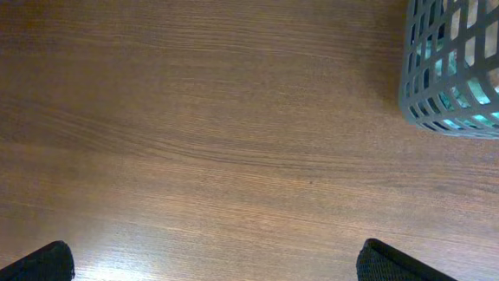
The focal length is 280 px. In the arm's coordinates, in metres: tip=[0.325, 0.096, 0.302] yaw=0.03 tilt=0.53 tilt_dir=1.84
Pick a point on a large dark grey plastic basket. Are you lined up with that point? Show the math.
Large dark grey plastic basket: at (448, 99)
Going straight down, the gripper lands at: (251, 193)
Gap right in the picture ≈ 0.183 m
Gap up in the picture ≈ 0.098 m
Picture right, in the arm's axes = (cos(yaw), sin(yaw)) = (cos(0.03), sin(0.03)) = (1.000, 0.030)
Picture up, in the arm's axes = (-sin(yaw), cos(yaw)) = (-0.030, 1.000)
Move = gap right × picture right + gap up × picture up = 0.183 × (1.000, 0.030) + 0.098 × (-0.030, 1.000) = (0.180, 0.103) m
Goal = tip + move = (0.325, 0.096) + (0.180, 0.103) = (0.505, 0.199) m
Distance to move = √(0.180² + 0.103²) = 0.207 m
Lined up (within 0.02 m)? 0.207 ≥ 0.02, so no
